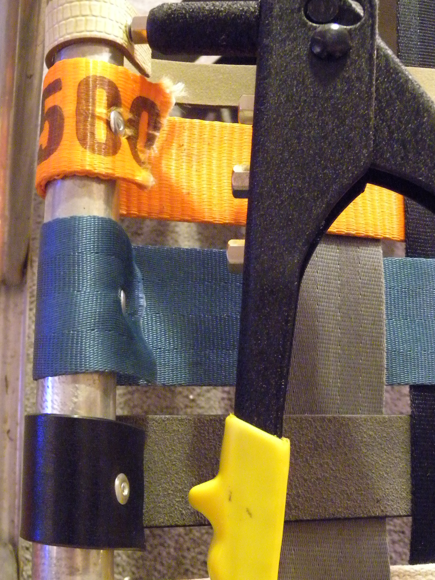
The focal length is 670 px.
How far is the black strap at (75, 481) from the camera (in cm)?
20.8
